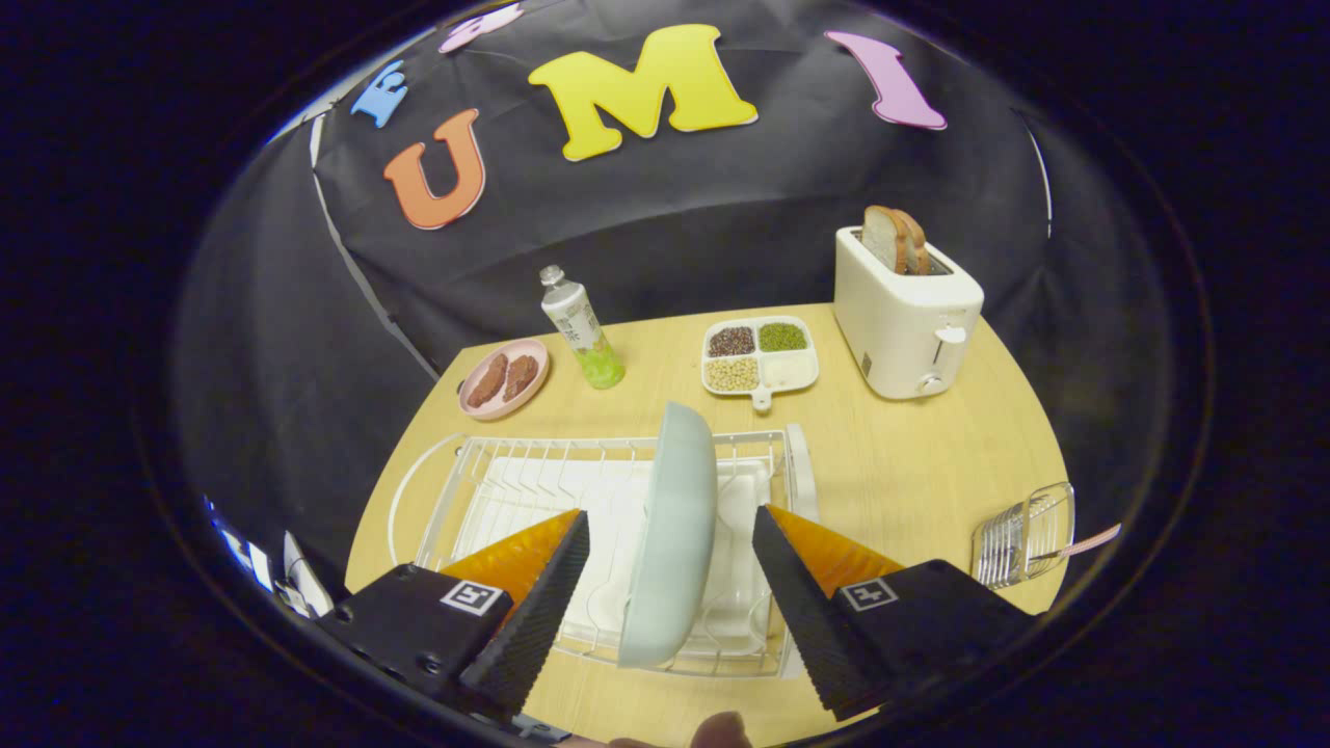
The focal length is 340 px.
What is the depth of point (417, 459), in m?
0.470
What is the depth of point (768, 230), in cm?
51.9
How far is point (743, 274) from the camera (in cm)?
59.8
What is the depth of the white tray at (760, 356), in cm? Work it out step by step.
True size ≈ 17.4 cm
Edges: (700, 370), (817, 358)
Size in pixels = √((817 - 700)² + (370 - 358)²) = 118 px
Depth = focal length × true size / size in pixels = 340 × 17.4 / 118 = 50.1 cm
